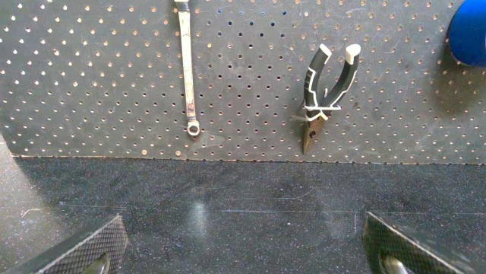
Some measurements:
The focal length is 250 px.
Query: Is the wrench at (191, 132) on the left or right of the gripper as seen in the photo?
Result: left
Query: What forward advance puts the fingertips level with the wrench at (191, 132) (mm)?
Result: roughly 251 millimeters
Query: Fingertips to the pegboard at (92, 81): how far (mm)?
Result: roughly 324 millimeters
